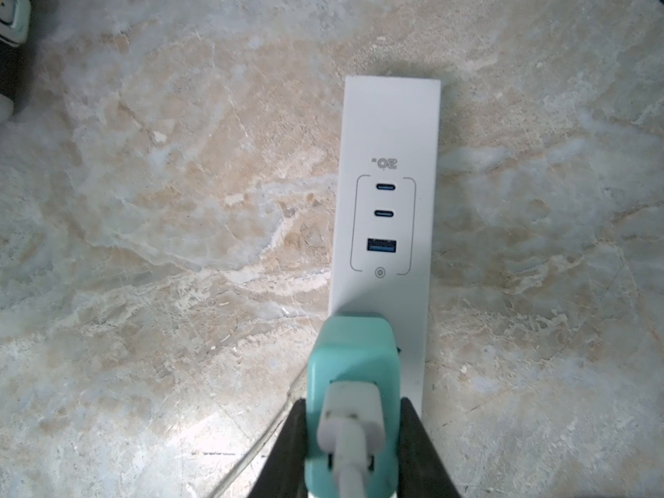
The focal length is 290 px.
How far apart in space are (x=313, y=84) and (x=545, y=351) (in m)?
0.184

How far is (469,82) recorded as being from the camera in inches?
6.14

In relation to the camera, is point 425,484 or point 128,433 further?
point 128,433

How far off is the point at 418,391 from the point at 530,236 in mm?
98

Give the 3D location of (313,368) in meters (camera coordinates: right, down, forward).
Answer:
(-0.005, 0.030, 0.080)

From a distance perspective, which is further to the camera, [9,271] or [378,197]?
[9,271]

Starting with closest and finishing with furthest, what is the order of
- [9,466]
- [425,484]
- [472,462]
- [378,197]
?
[425,484]
[378,197]
[472,462]
[9,466]

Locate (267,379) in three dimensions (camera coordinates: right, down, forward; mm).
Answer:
(-34, 65, 158)

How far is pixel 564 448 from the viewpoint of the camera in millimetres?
144

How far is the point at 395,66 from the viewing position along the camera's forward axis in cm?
16.0

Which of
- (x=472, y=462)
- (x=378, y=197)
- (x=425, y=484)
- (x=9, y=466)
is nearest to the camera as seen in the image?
(x=425, y=484)

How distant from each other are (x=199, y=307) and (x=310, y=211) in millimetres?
78

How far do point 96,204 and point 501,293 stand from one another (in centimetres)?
22.7

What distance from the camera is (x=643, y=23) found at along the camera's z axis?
0.150 meters

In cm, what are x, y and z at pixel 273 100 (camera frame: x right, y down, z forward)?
(-3.2, -7.8, 16.5)

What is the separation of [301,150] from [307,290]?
72 millimetres

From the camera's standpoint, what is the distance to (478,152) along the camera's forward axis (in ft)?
0.505

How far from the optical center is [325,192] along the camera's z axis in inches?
6.31

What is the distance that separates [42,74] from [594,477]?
36.4 cm

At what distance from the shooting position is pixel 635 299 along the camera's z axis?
144mm

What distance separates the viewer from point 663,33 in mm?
149

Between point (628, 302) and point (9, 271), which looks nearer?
point (628, 302)

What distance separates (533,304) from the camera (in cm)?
14.8
